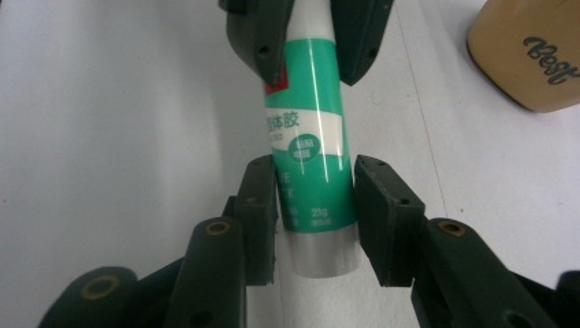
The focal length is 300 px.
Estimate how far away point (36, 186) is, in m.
0.11
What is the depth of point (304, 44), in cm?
8.3
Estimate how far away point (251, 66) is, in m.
0.08
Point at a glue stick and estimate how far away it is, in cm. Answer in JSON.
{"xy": [307, 131], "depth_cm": 8.4}
